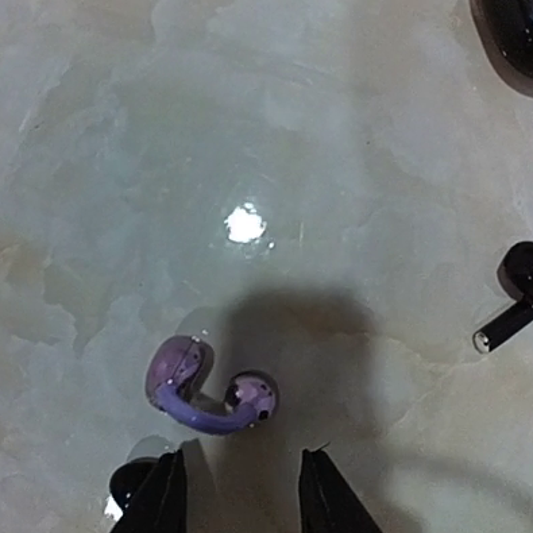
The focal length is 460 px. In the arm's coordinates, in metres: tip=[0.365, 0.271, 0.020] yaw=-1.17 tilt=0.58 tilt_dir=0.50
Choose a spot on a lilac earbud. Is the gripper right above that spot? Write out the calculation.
Lilac earbud: at (178, 369)
Spot straight below the gripper: (245, 456)
Error right in the image ≈ -0.015 m
Error up in the image ≈ 0.024 m
Image right, in the arm's axes = (cos(yaw), sin(yaw)) = (cos(-1.17), sin(-1.17)) = (0.390, -0.921)
Image up, in the arm's axes = (-sin(yaw), cos(yaw)) = (0.921, 0.390)
Move = error right · image right + error up · image up = -0.015 · (0.390, -0.921) + 0.024 · (0.921, 0.390) = (0.016, 0.023) m
Target = tip + move = (0.365, 0.271) + (0.016, 0.023) = (0.381, 0.294) m
Length of the move = √(0.016² + 0.023²) = 0.028 m
Lined up (within 0.02 m)? 0.028 ≥ 0.02, so no
